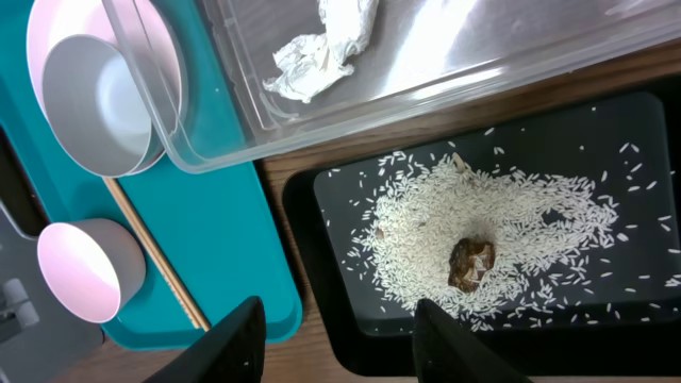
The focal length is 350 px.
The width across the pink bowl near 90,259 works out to 5 in.
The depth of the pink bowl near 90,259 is 16 in.
